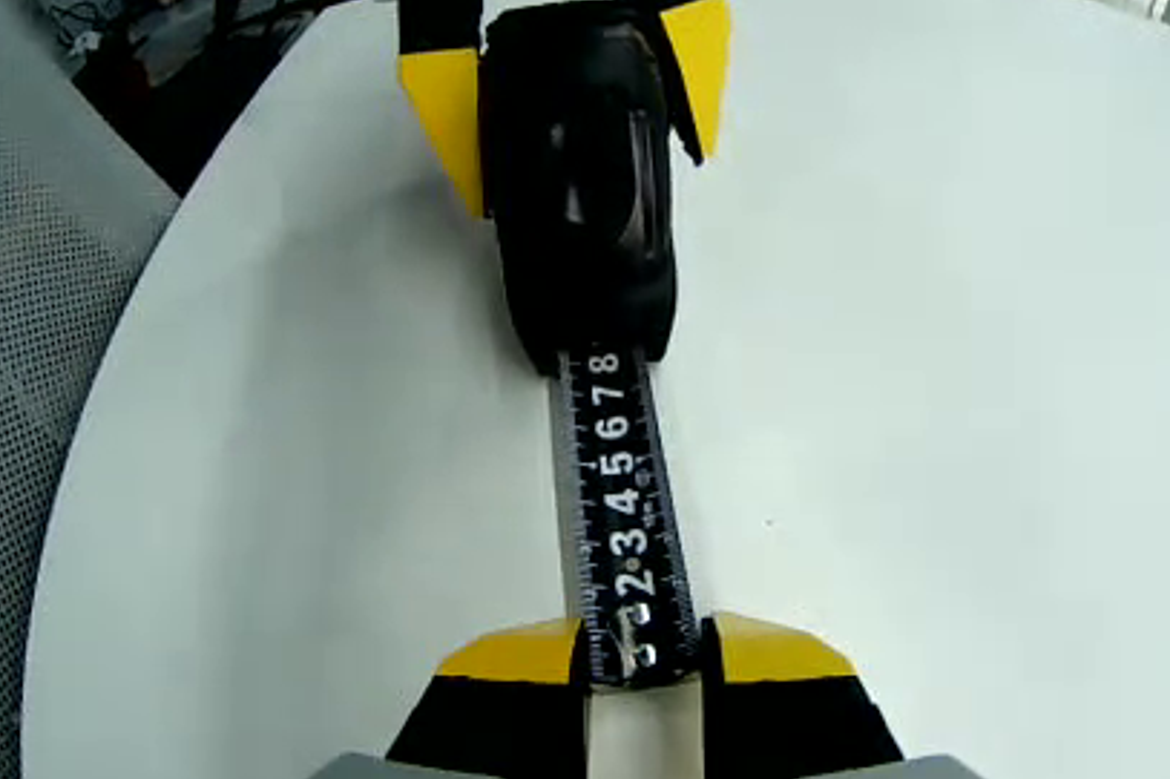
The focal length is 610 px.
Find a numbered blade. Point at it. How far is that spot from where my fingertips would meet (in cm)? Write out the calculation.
Where the fingertips would meet: pixel (643, 613), depth: about 12.5 cm
Numbered blade: pixel (625, 536), depth: about 12.9 cm
Ahead = object depth - fingertip depth = 12.9 - 12.5 = 0.4 cm
Right of the fingertips: about -0.4 cm
Down from the fingertips: about -1.7 cm
Total distance = sqrt(ahead^2 + right^2 + down^2) = sqrt(0.4^2 + (-0.4)^2 + (-1.7)^2) = 1.8 cm
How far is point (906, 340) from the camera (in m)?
0.175
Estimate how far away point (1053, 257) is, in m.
0.199
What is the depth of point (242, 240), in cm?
22.4
